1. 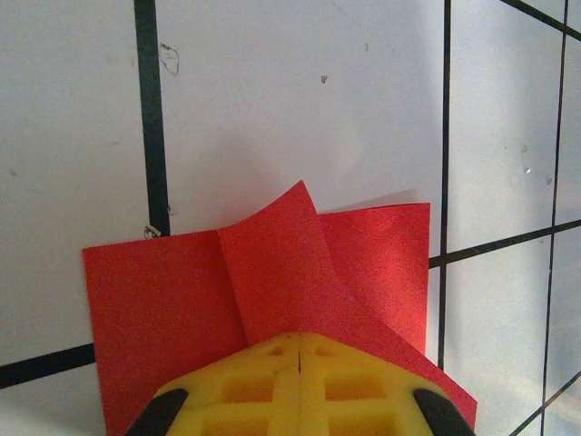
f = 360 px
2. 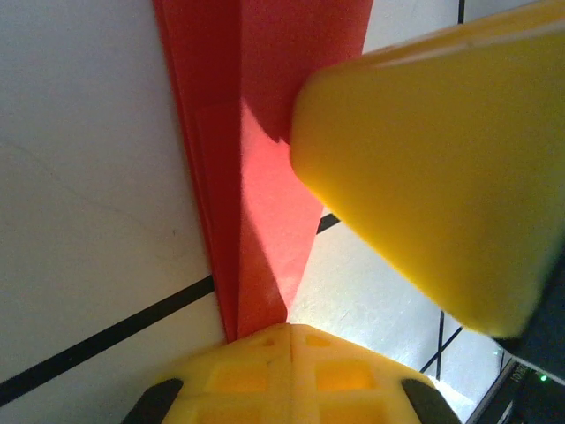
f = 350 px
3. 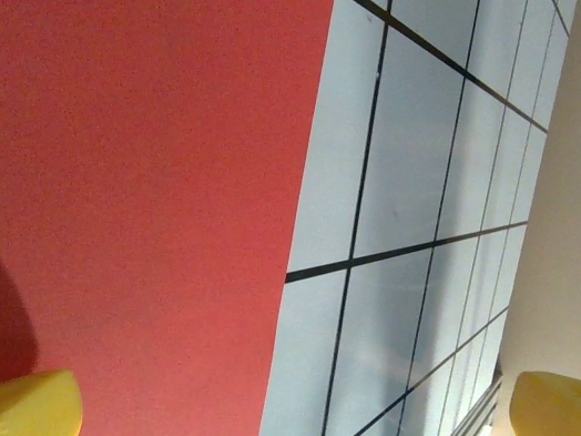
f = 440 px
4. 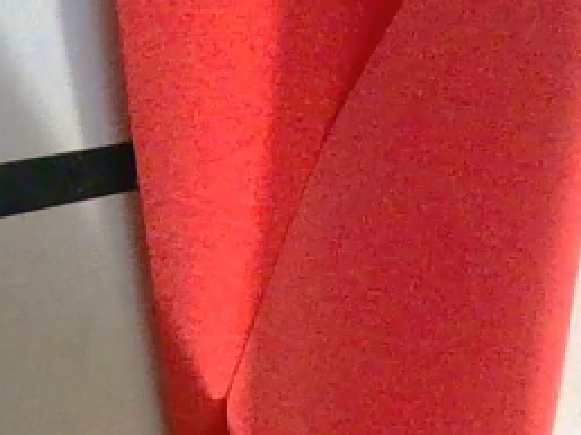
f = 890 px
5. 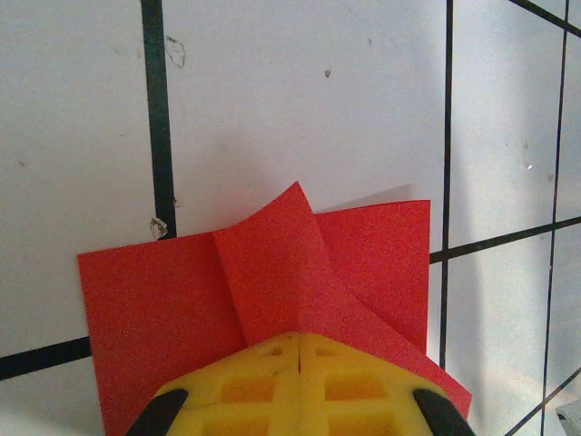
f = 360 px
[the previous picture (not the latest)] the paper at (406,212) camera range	0.09 metres
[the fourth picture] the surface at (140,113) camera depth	0.07 metres
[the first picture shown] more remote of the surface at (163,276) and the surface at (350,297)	The surface at (350,297)
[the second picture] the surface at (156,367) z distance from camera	0.07 metres
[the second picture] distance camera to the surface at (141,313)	0.07 metres
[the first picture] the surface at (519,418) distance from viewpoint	0.18 metres
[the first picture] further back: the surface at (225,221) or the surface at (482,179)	The surface at (482,179)
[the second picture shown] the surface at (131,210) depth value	0.06 metres
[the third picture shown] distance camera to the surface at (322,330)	0.18 metres
